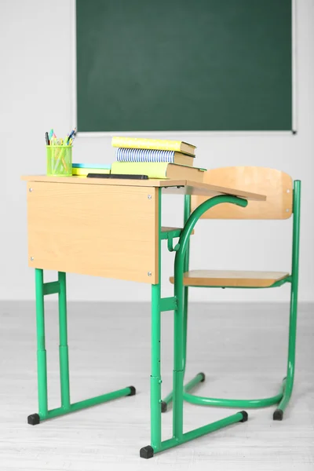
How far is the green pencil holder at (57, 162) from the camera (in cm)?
326.7
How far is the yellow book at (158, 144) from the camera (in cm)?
310.6
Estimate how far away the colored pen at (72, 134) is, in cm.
328.7
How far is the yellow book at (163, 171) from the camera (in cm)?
310.8
